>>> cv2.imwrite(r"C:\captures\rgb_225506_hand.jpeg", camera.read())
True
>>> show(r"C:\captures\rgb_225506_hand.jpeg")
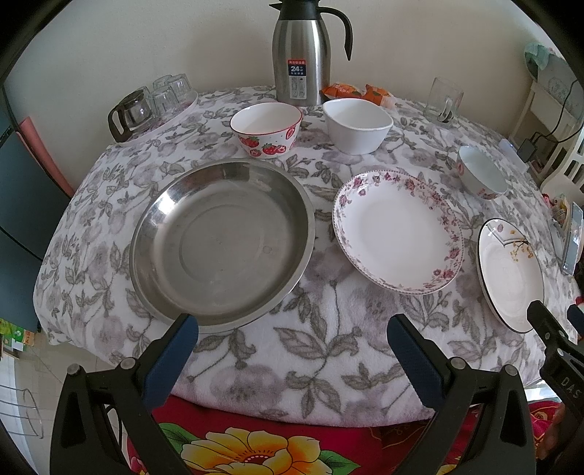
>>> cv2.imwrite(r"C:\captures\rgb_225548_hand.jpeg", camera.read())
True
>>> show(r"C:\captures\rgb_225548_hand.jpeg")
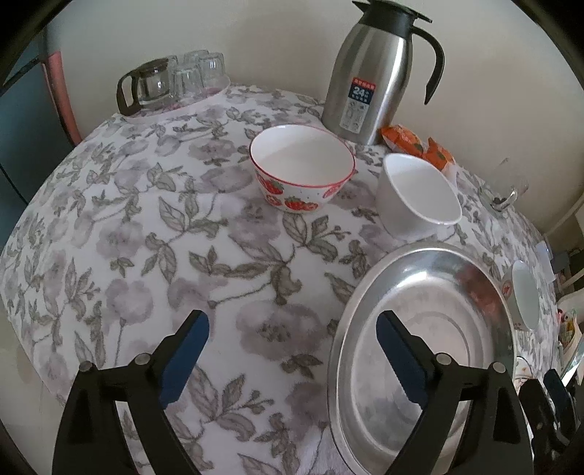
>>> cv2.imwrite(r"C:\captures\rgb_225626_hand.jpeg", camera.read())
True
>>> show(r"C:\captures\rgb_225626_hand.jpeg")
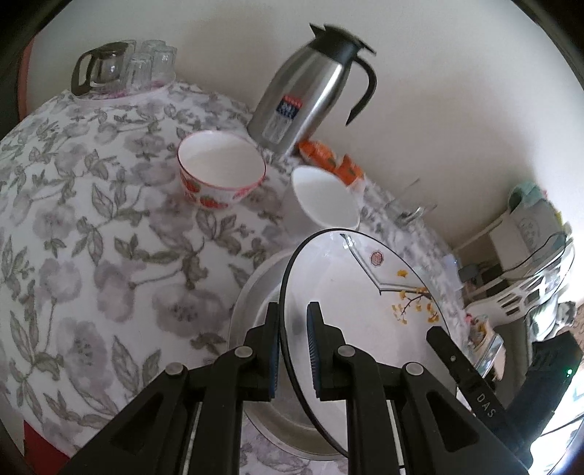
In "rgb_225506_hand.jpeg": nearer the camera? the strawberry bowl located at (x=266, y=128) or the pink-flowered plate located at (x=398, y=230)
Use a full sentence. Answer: For the strawberry bowl located at (x=266, y=128) versus the pink-flowered plate located at (x=398, y=230), closer to the camera is the pink-flowered plate.
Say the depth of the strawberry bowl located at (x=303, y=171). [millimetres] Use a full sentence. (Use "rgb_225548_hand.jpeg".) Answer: The range from the camera to the strawberry bowl located at (x=303, y=171) is 282mm.
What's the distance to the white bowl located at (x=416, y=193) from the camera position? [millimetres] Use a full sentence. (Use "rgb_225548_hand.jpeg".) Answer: The estimated depth of the white bowl located at (x=416, y=193) from the camera is 275mm.
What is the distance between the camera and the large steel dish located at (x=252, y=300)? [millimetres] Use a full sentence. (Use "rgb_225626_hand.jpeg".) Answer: The large steel dish located at (x=252, y=300) lies at roughly 181mm from the camera.
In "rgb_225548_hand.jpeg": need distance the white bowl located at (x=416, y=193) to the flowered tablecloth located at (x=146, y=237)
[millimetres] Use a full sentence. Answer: Taking depth into account, the white bowl located at (x=416, y=193) and the flowered tablecloth located at (x=146, y=237) are 351mm apart.
